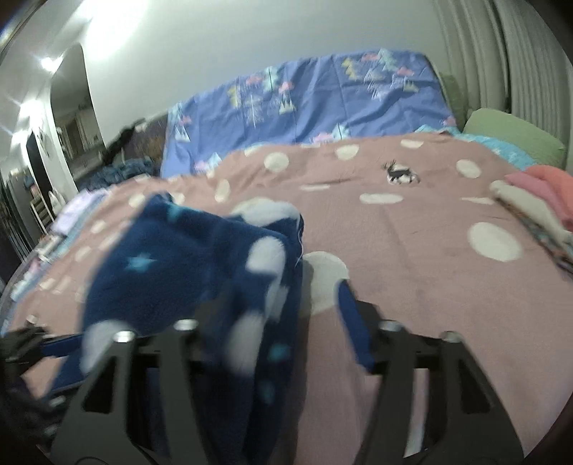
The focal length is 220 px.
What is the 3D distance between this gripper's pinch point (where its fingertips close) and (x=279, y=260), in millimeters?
17

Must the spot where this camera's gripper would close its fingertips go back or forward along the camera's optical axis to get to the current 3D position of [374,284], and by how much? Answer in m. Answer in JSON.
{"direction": "forward", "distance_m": 0.040}

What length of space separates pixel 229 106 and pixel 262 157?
566mm

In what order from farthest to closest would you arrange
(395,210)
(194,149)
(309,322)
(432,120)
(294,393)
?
(194,149), (432,120), (395,210), (309,322), (294,393)

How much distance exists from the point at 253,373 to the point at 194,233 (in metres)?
0.12

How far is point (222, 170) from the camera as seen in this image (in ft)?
2.31

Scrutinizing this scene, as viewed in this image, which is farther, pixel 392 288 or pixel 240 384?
pixel 392 288

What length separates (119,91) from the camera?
1097mm

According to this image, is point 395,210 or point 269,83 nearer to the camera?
point 395,210

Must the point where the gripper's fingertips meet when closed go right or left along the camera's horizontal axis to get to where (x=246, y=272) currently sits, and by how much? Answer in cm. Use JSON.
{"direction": "left", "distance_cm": 2.3}

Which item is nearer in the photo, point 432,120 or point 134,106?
point 432,120

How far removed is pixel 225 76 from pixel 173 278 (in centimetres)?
125.7

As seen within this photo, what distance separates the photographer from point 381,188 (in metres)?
0.38

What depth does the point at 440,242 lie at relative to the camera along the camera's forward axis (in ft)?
0.58

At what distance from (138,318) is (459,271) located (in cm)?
23.9

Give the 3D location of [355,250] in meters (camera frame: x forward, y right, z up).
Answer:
(0.211, 0.069, -0.024)

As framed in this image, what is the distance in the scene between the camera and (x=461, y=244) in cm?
16.0

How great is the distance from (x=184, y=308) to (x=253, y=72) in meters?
1.23

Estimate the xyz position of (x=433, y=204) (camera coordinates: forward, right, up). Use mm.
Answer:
(251, 202, 30)

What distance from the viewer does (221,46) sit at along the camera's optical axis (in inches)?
35.76

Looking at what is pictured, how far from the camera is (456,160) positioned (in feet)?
1.37

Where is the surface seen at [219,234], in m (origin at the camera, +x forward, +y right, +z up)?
(0.157, -0.049, -0.006)

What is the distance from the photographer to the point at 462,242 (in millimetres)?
163

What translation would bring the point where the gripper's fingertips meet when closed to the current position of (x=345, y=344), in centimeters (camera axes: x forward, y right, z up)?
(0.7, 4.1, -4.7)

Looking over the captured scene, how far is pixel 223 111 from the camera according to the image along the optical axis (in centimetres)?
97.7

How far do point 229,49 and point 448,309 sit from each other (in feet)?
4.57

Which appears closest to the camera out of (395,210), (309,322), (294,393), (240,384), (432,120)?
(240,384)
